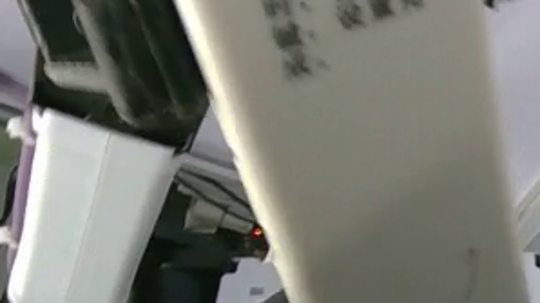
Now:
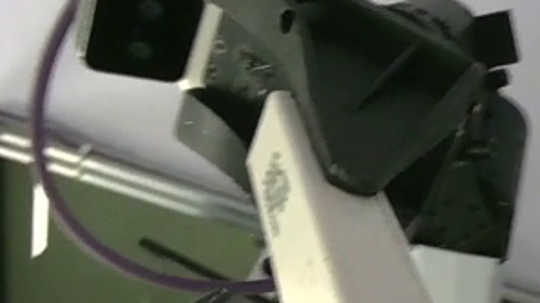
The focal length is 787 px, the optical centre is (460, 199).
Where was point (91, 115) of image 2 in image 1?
out of view
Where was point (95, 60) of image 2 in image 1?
moved
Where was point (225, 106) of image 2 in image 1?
moved
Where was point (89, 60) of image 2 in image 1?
moved
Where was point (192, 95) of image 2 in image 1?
moved
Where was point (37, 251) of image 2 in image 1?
out of view
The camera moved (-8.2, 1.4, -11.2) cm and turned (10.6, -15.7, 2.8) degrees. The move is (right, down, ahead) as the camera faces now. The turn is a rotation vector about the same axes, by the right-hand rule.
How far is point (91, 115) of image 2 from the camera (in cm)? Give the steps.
Match in image 1: out of view, so can't triangulate
Depth by eye ≈ 81.9 cm
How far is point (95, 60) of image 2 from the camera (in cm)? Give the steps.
Match in image 1: it moved, so can't triangulate
Depth by eye ≈ 30.4 cm
